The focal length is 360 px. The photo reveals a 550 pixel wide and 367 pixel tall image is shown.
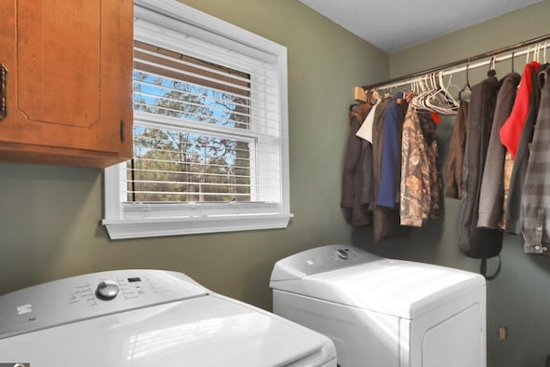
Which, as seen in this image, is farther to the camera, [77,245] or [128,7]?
[77,245]

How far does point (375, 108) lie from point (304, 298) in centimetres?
133

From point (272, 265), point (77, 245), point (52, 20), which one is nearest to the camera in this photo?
point (52, 20)

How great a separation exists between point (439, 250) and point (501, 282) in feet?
1.37

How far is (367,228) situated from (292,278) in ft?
3.82

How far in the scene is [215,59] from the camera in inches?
74.2

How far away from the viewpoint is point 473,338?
1.62 m

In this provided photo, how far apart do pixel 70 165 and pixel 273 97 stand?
118cm

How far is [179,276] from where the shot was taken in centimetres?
139

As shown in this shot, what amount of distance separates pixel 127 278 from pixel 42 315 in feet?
0.94

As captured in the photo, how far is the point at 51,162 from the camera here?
4.01 feet

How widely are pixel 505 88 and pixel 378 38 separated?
1204 mm

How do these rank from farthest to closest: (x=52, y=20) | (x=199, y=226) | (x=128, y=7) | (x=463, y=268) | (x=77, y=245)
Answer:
(x=463, y=268), (x=199, y=226), (x=77, y=245), (x=128, y=7), (x=52, y=20)

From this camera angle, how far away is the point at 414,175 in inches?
81.1

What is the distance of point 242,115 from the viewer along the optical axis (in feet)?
6.56

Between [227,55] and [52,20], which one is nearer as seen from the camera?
[52,20]

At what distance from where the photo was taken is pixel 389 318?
1.31 meters

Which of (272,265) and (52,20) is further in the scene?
(272,265)

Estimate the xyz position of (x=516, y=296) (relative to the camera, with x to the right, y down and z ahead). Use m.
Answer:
(1.55, 0.73, 2.32)

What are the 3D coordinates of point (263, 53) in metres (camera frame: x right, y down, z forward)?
(-0.06, -0.74, 2.05)

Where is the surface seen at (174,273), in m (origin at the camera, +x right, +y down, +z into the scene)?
(-0.39, 0.35, 1.39)

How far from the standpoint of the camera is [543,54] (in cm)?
196

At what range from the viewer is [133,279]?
4.09 ft
